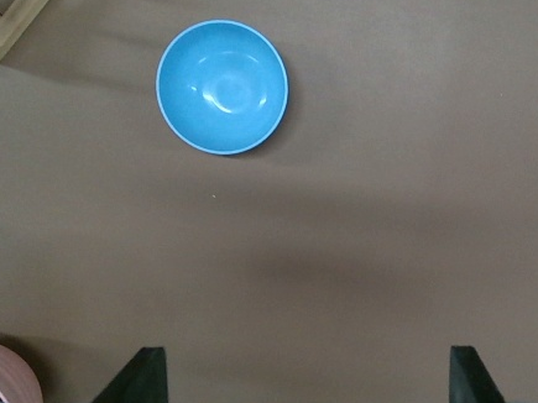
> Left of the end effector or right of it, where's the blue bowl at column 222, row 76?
Left
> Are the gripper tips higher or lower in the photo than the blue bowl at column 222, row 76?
Lower
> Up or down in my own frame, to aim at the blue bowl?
Up
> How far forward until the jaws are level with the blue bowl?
36.9 cm
